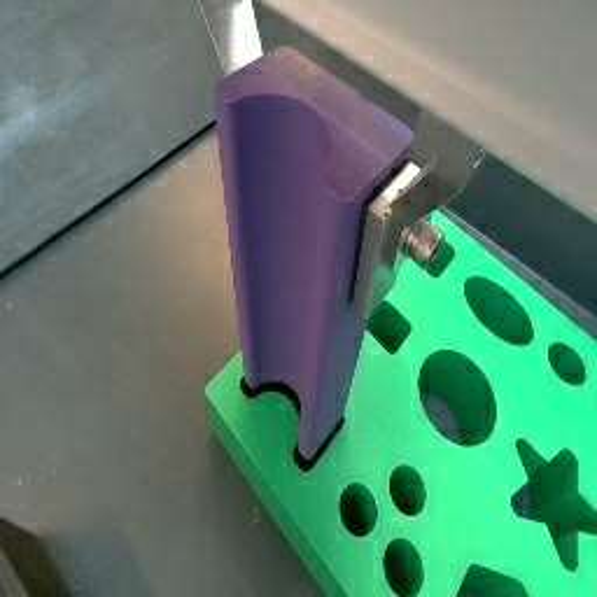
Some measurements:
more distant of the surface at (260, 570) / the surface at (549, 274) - the surface at (549, 274)
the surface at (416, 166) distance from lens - 10.1 cm
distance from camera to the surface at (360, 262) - 11.7 cm
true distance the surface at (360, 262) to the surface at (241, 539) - 18.7 cm
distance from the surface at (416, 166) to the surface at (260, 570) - 21.4 cm
